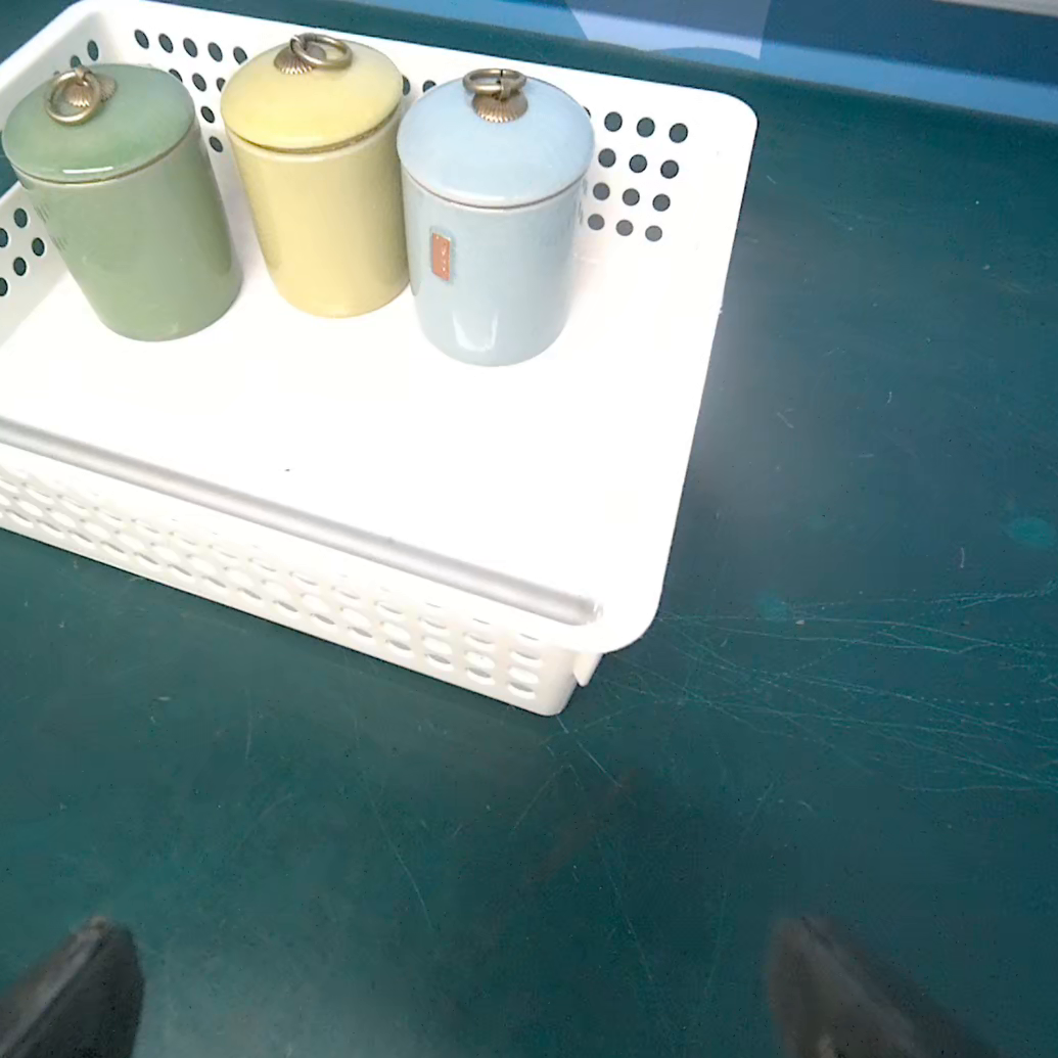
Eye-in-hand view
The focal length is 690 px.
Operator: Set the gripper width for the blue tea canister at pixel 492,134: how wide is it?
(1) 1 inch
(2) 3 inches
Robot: (2)
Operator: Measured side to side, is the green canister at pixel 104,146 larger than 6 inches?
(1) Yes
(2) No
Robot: (2)
